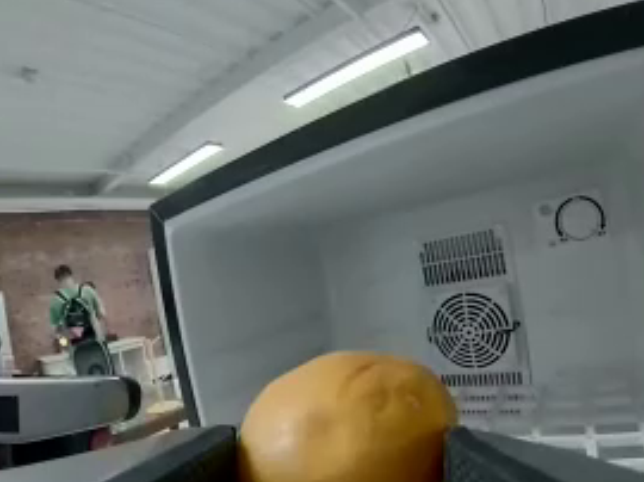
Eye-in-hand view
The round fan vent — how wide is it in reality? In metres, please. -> Width-wise, the round fan vent comes in at 0.083 m.
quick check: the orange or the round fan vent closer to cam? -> Of the orange and the round fan vent, the lower depth value goes to the orange.
